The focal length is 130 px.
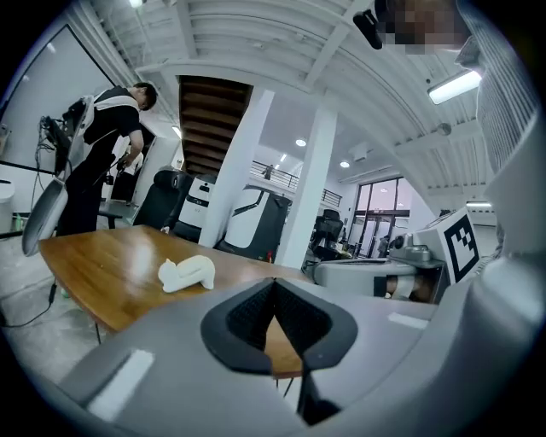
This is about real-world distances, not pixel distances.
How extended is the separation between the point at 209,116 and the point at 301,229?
2474 mm

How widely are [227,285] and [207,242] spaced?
1.111m

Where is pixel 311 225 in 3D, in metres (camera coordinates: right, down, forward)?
(0.388, 0.087, 1.259)

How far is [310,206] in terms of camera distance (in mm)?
1250

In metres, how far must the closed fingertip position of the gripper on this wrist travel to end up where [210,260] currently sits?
0.334

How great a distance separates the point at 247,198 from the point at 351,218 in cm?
740.9

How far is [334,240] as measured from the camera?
84.47 inches

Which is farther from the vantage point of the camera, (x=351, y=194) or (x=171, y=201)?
(x=351, y=194)

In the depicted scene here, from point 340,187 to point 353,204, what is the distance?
1.324m

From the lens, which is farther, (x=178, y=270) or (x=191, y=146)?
(x=191, y=146)

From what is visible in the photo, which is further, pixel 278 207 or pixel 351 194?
pixel 351 194

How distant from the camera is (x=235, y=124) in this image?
1.943 m

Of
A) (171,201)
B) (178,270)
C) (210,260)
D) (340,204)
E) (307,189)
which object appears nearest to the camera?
(178,270)

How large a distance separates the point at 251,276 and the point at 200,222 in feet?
5.656

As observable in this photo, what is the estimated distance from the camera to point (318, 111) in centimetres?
137.3

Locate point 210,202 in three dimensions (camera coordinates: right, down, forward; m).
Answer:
(-0.665, -0.152, 1.280)

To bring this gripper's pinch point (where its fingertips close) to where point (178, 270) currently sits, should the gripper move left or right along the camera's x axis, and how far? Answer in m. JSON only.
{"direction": "left", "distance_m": 0.268}

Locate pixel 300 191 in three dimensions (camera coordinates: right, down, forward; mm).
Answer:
(283, -262, 1290)

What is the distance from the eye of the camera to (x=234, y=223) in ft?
5.319

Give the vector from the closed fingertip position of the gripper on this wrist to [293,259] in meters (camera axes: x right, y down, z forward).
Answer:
(0.188, 0.371, 1.119)

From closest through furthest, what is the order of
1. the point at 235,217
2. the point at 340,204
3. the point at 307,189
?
the point at 307,189, the point at 235,217, the point at 340,204

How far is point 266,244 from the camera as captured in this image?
1.596 meters

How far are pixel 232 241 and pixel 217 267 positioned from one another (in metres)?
1.115

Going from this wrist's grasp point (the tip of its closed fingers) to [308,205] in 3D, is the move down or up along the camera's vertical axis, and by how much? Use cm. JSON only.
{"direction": "up", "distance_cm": 17.0}

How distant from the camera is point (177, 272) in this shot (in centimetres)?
28.6

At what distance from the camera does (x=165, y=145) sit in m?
2.547

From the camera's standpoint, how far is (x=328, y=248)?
1457 millimetres
